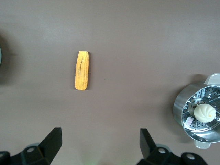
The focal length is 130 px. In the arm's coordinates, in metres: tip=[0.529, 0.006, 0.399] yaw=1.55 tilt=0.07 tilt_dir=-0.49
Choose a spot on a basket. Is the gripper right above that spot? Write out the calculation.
Basket: at (181, 107)
Going straight down, the gripper lands at: (110, 79)
Gap right in the image ~ 0.272 m
Gap up in the image ~ -0.098 m
Image right, in the arm's axes = (cos(yaw), sin(yaw)) = (cos(1.55), sin(1.55)) = (0.021, 1.000)
Image up, in the arm's axes = (-sin(yaw), cos(yaw)) = (-1.000, 0.021)
Move = gap right * image right + gap up * image up = 0.272 * (0.021, 1.000) + (-0.098) * (-1.000, 0.021) = (0.104, 0.270) m
New position = tip + move = (0.529, 0.006) + (0.104, 0.270) = (0.633, 0.276) m
Distance to move = sqrt(0.104**2 + 0.270**2) = 0.289 m
Lined up (within 0.02 m)? 0.289 >= 0.02, so no
